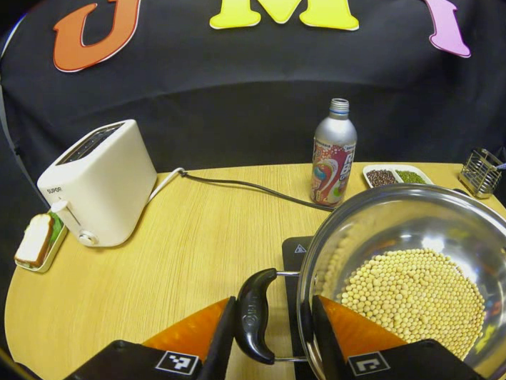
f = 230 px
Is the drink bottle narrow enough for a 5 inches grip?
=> Yes
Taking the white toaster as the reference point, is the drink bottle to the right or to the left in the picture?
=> Right
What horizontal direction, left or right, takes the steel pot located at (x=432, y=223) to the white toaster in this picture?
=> Left
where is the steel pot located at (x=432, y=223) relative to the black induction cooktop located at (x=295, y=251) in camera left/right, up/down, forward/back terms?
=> 6.1 inches to the right, then 1.6 inches up, then 2.5 inches back
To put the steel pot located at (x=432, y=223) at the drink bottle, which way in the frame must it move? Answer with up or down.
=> Up
